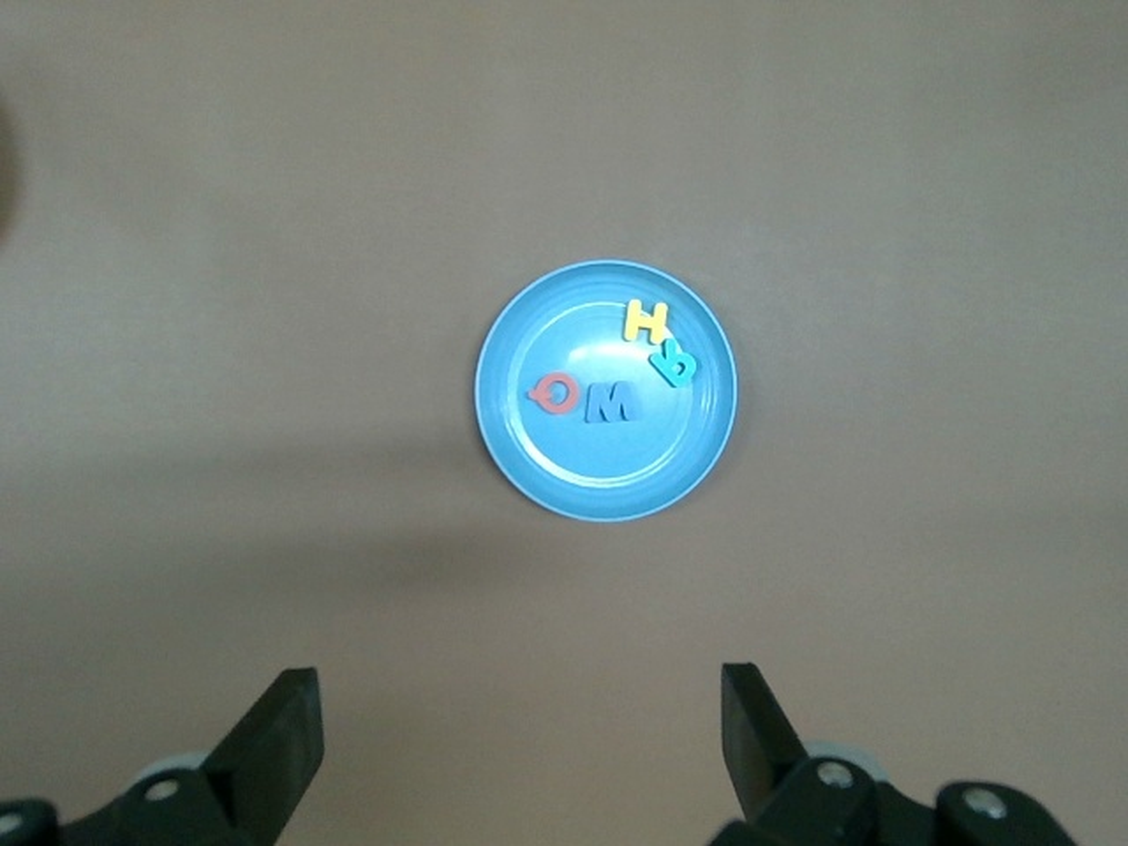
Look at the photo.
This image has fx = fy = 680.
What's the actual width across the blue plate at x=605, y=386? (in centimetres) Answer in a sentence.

The width across the blue plate at x=605, y=386 works out to 19.8cm.

